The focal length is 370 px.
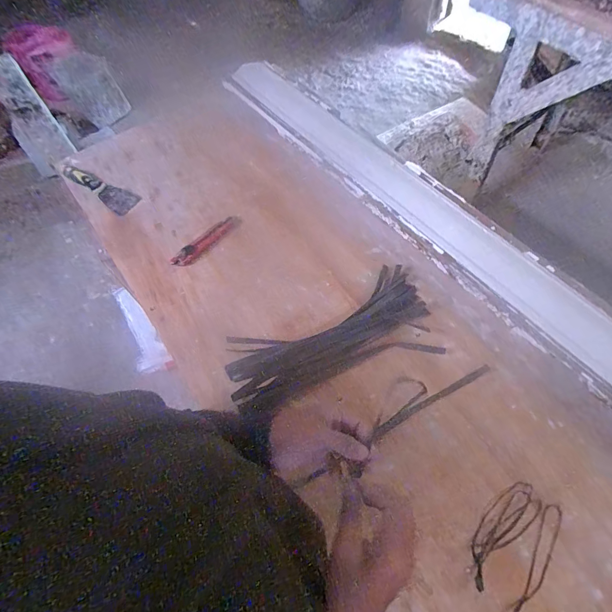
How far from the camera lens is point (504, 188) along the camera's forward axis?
200.9 cm

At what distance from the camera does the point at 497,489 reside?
1.589 ft

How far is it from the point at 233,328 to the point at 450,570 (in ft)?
1.457

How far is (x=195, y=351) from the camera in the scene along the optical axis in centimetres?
60.9

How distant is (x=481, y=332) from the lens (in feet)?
1.922

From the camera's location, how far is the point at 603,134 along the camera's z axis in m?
1.900

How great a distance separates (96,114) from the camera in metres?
2.285

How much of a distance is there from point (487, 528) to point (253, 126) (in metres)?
0.859

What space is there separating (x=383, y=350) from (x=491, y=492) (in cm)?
23.2

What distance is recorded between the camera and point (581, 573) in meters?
0.440

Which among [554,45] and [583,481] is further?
[554,45]

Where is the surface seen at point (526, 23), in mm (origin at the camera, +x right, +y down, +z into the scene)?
(673, -862, 1130)

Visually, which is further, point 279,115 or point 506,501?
point 279,115

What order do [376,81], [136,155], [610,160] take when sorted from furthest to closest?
[376,81], [610,160], [136,155]

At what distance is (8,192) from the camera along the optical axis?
208.2 cm

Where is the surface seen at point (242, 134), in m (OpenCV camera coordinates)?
(-0.143, -0.387, 0.836)

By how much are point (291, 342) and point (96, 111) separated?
8.001 ft

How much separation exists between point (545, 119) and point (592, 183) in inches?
17.43

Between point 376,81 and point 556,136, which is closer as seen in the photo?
point 556,136

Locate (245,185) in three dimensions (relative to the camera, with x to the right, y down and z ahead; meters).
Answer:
(-0.127, -0.253, 0.778)

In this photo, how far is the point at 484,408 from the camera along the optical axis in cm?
53.5

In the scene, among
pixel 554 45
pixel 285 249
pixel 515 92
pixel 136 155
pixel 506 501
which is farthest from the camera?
pixel 515 92

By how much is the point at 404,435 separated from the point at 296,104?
2.444 ft
